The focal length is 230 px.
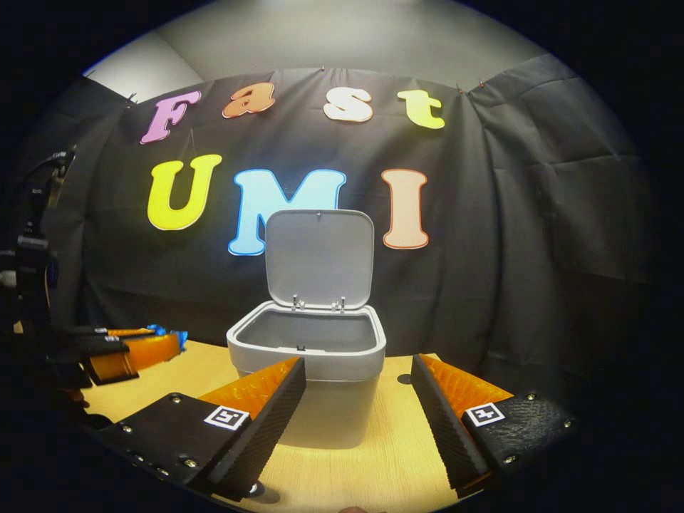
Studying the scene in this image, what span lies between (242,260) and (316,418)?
0.522 meters

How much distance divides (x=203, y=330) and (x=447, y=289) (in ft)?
2.668

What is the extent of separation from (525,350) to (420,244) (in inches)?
22.79

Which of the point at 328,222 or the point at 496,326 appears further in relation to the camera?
the point at 496,326

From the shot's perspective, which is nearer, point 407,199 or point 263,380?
point 263,380

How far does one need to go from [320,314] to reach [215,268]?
411 millimetres

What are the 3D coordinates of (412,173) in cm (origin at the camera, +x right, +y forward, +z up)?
(22.7, 67.5, 31.2)

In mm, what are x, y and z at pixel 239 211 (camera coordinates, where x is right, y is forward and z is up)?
(-307, 615, 150)

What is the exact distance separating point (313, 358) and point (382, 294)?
488 millimetres

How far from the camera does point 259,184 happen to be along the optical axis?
615 mm

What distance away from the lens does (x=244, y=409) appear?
0.075m

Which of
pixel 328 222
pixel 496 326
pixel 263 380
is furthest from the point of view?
pixel 496 326

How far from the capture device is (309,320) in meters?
0.396

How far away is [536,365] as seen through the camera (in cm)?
46.6

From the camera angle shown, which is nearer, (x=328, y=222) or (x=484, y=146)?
(x=328, y=222)

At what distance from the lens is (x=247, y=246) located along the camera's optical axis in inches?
24.11

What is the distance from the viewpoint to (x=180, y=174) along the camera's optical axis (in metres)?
0.569

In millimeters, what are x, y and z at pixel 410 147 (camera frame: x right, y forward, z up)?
(228, 676, 432)

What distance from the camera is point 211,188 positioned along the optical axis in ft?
1.967

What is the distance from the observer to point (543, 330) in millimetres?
482

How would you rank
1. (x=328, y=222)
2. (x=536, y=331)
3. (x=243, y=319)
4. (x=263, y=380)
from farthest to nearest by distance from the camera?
(x=536, y=331), (x=328, y=222), (x=243, y=319), (x=263, y=380)

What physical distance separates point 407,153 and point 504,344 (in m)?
0.836

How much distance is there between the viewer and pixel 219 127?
0.594m
